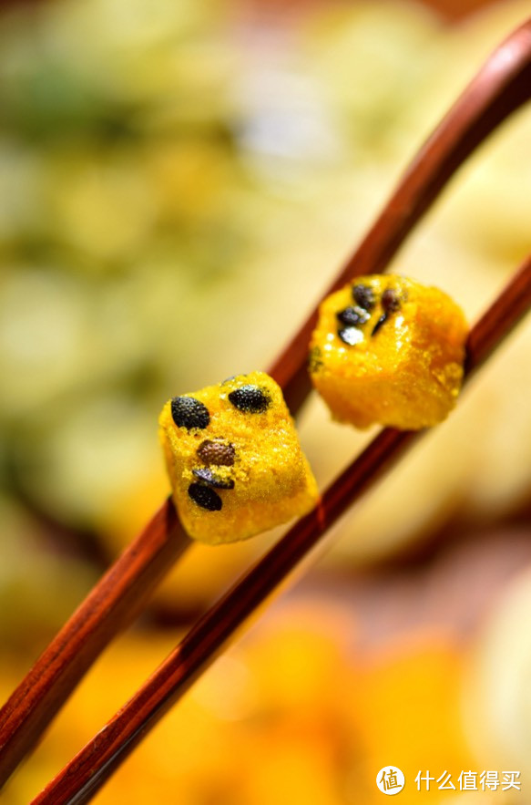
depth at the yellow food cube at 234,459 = 13.6 cm.
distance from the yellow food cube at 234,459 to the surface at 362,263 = 3.8 cm.
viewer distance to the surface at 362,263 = 16.0 cm.
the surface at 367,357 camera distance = 14.1 cm.
